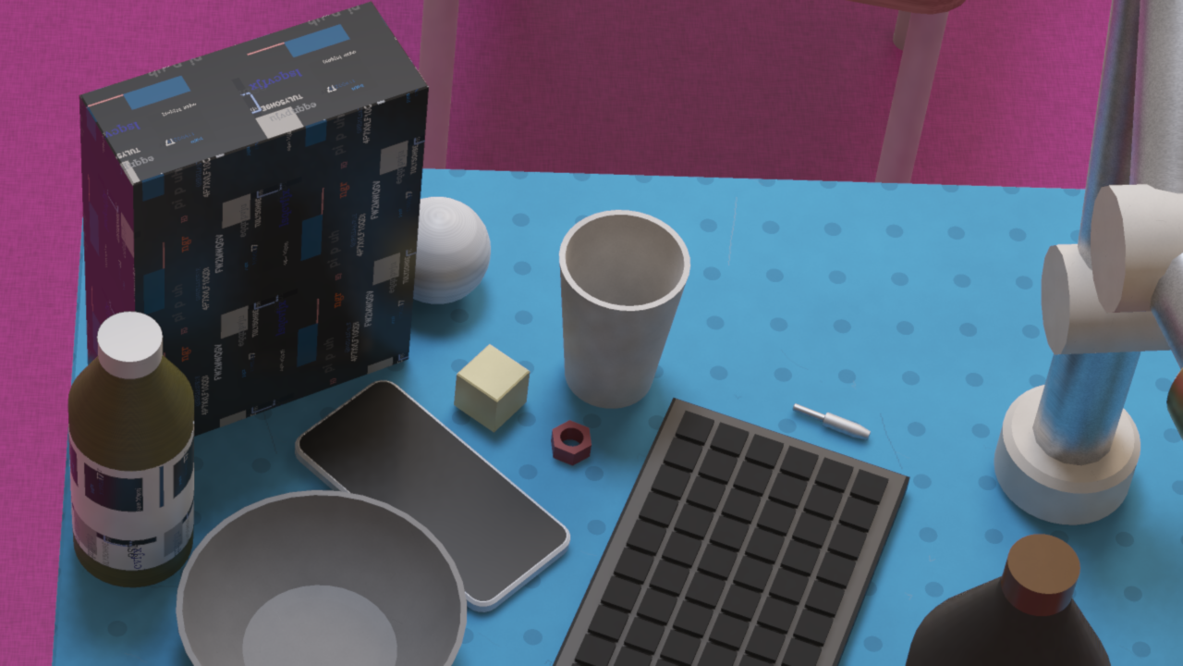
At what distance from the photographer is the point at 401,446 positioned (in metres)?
1.92

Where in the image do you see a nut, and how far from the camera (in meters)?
(571, 434), 1.942 meters

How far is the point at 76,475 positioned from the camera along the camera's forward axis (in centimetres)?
181.6

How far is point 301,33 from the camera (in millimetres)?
1821

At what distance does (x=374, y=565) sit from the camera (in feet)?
6.12

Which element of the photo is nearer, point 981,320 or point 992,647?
point 992,647

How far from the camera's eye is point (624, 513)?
1901mm

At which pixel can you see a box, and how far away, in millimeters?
[261, 210], 1814 millimeters

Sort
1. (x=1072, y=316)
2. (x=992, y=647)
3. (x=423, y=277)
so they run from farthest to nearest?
(x=423, y=277), (x=1072, y=316), (x=992, y=647)

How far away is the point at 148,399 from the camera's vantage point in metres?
1.77

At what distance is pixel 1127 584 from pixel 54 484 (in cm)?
134.4

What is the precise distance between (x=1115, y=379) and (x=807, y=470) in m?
0.17

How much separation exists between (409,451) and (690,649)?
18.6 centimetres

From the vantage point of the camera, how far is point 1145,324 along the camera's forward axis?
182.5 centimetres

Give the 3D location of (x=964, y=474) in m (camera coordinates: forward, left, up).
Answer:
(1.953, -0.194, -0.074)

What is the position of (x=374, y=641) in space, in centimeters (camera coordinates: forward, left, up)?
(185.1, 10.7, -15.2)

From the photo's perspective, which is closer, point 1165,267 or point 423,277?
point 1165,267

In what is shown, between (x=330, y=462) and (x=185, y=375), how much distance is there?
0.09 meters

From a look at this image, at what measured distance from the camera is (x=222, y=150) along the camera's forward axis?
1770 mm
